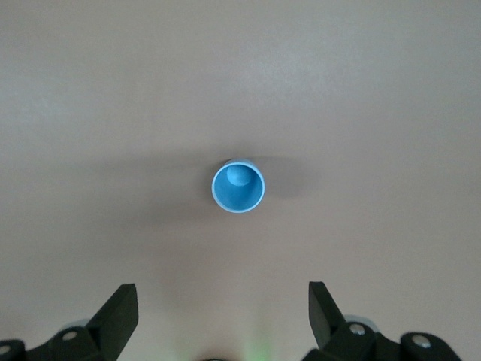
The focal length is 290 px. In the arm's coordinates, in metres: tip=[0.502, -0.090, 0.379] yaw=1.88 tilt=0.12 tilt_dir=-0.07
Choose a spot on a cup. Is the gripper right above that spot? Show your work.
Cup: pixel (237, 183)
Where the gripper would land: (243, 167)
Error right in the image ~ -0.011 m
Error up in the image ~ -0.031 m
Image right, in the arm's axes = (cos(yaw), sin(yaw)) = (cos(1.88), sin(1.88)) = (-0.304, 0.953)
Image up, in the arm's axes = (-sin(yaw), cos(yaw)) = (-0.953, -0.304)
Move = error right * image right + error up * image up = -0.011 * (-0.304, 0.953) + (-0.031) * (-0.953, -0.304) = (0.033, -0.001) m
Target = tip + move = (0.502, -0.090) + (0.033, -0.001) = (0.535, -0.091) m
Distance to move = sqrt(0.033**2 + (-0.001)**2) = 0.033 m
Lined up (within 0.02 m)? 0.033 >= 0.02, so no
